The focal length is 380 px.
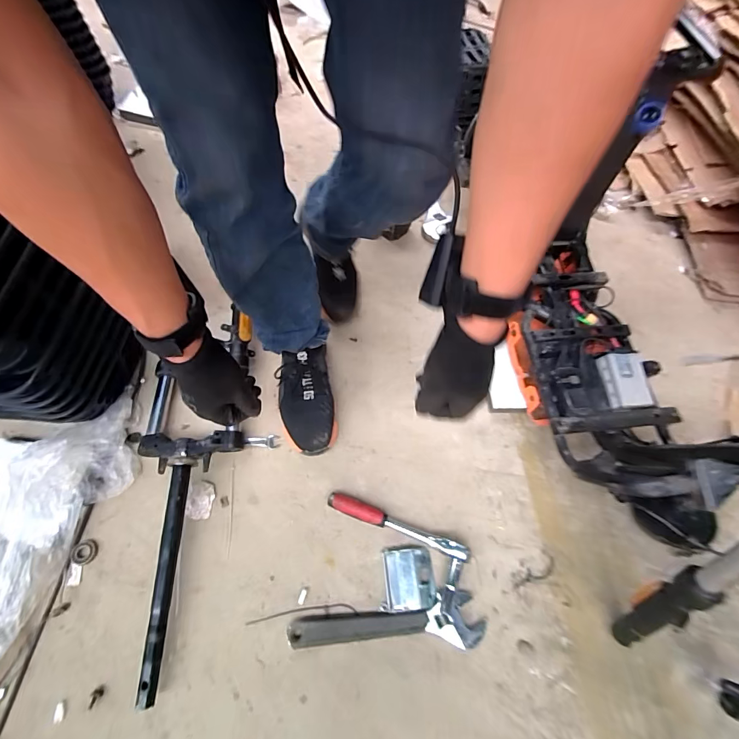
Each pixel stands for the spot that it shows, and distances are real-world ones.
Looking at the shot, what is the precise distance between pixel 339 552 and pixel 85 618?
38.4cm

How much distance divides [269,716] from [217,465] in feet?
1.210

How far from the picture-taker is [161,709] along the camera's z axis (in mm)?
517

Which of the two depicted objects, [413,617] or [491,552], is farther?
[491,552]

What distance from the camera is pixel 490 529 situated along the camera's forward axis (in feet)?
2.117

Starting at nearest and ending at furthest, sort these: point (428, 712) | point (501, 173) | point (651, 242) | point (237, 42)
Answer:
point (501, 173), point (237, 42), point (428, 712), point (651, 242)

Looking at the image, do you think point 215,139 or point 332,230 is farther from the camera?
point 332,230

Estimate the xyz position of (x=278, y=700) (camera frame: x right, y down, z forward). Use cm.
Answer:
(-12.8, 46.8, 53.2)

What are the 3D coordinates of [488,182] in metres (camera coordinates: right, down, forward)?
(0.080, -0.125, 0.252)

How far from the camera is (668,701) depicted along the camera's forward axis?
54.6 cm

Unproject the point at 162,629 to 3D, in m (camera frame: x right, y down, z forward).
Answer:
(-0.291, 0.366, 0.530)

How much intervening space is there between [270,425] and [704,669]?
0.786 meters

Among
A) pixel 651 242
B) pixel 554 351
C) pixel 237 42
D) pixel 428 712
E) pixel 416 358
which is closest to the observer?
pixel 237 42

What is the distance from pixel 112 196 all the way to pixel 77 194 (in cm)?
2.2

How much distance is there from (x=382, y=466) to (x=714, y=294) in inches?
35.66

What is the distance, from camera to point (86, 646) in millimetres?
543

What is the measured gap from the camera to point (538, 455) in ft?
2.329

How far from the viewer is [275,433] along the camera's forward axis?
0.717 m

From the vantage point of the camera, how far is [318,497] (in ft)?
2.155

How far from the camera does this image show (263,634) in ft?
1.850

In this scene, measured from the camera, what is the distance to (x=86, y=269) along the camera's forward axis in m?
0.276

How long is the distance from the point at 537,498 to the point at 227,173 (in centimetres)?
67.7

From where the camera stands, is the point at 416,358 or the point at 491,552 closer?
the point at 491,552
